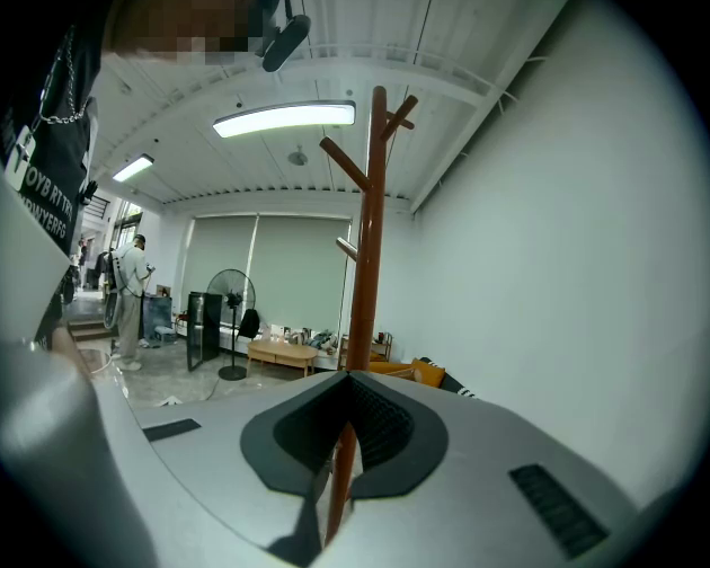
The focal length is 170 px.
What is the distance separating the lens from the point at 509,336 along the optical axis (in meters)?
0.78

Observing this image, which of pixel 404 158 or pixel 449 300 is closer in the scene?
pixel 449 300

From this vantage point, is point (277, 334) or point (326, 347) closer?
point (326, 347)

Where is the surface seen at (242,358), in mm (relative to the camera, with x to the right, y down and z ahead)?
(-1891, 1260, 2409)

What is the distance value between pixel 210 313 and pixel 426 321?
3031mm

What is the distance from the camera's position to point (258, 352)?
1.97 meters

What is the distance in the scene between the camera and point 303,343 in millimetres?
2494

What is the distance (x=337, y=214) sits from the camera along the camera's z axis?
264.3 centimetres

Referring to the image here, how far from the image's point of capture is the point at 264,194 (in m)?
2.59

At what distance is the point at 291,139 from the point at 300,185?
0.96m

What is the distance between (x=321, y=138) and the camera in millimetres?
1525

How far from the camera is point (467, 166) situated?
1.32 metres

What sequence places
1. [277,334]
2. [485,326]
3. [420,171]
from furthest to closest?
[277,334], [420,171], [485,326]

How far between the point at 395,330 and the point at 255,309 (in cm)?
238.5

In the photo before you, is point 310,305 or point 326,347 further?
point 310,305

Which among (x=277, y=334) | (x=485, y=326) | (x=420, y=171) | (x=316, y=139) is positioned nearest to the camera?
(x=485, y=326)

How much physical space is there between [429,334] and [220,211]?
406.2 cm

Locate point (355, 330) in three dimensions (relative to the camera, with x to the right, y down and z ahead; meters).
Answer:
(0.001, 0.062, 0.218)

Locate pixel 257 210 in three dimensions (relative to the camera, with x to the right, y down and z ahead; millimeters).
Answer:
(-1727, -1317, 2634)

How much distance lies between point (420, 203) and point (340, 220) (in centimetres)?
133.5

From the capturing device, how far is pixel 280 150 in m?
1.69

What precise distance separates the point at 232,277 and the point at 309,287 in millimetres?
1168

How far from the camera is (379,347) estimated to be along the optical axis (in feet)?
7.72
